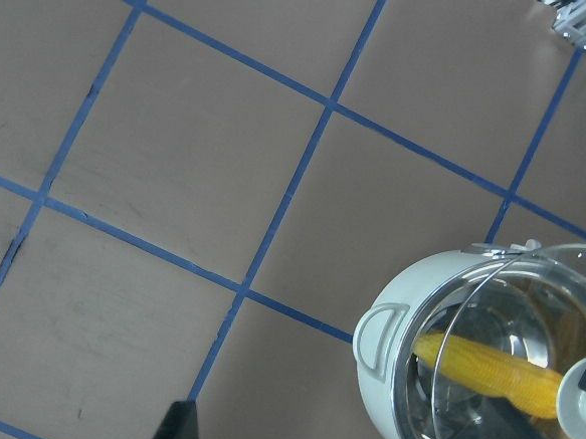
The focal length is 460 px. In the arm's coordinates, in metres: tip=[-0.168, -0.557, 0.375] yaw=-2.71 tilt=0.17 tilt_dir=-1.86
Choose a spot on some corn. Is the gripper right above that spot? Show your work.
Corn: pixel (487, 371)
Going straight down, the gripper lands at: (273, 300)
Error right in the picture ≈ 0.208 m
Error up in the picture ≈ -0.065 m
Picture right, in the arm's axes = (cos(yaw), sin(yaw)) = (cos(-2.71), sin(-2.71)) = (-0.908, -0.418)
Picture up, in the arm's axes = (-sin(yaw), cos(yaw)) = (0.418, -0.908)
Move = error right * picture right + error up * picture up = 0.208 * (-0.908, -0.418) + (-0.065) * (0.418, -0.908) = (-0.216, -0.028) m
Target = tip + move = (-0.168, -0.557) + (-0.216, -0.028) = (-0.384, -0.585) m
Distance to move = sqrt((-0.216)^2 + (-0.028)^2) = 0.218 m
Lined up (within 0.02 m)? 0.218 >= 0.02, so no
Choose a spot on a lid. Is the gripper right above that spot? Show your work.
Lid: pixel (523, 362)
Going straight down, the gripper lands at: (273, 300)
Error right in the picture ≈ 0.251 m
Error up in the picture ≈ -0.060 m
Picture right, in the arm's axes = (cos(yaw), sin(yaw)) = (cos(-2.71), sin(-2.71)) = (-0.908, -0.418)
Picture up, in the arm's axes = (-sin(yaw), cos(yaw)) = (0.418, -0.908)
Move = error right * picture right + error up * picture up = 0.251 * (-0.908, -0.418) + (-0.060) * (0.418, -0.908) = (-0.253, -0.050) m
Target = tip + move = (-0.168, -0.557) + (-0.253, -0.050) = (-0.421, -0.607) m
Distance to move = sqrt((-0.253)^2 + (-0.050)^2) = 0.258 m
Lined up (within 0.02 m)? 0.258 >= 0.02, so no
